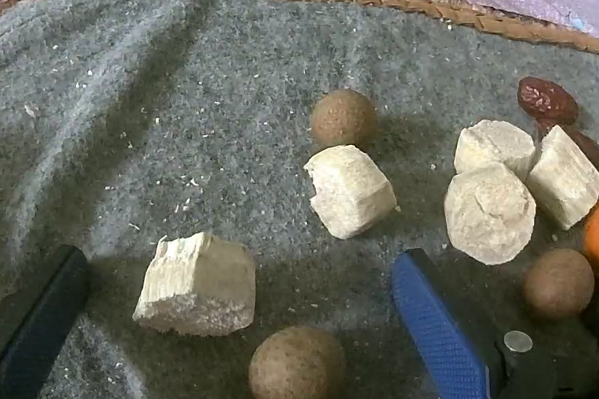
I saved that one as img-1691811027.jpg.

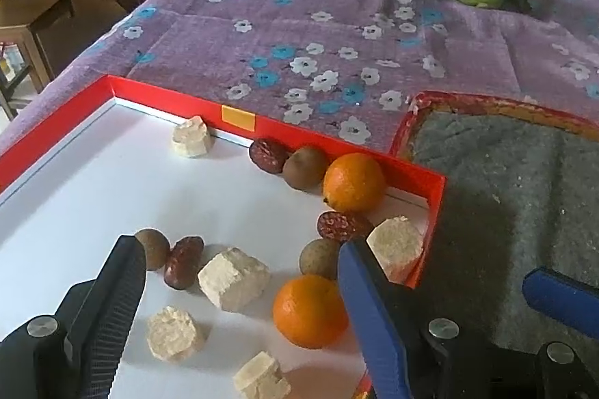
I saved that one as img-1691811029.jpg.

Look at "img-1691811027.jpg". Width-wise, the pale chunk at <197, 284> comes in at 2.7 cm.
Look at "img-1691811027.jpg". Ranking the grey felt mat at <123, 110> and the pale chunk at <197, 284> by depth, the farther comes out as the grey felt mat.
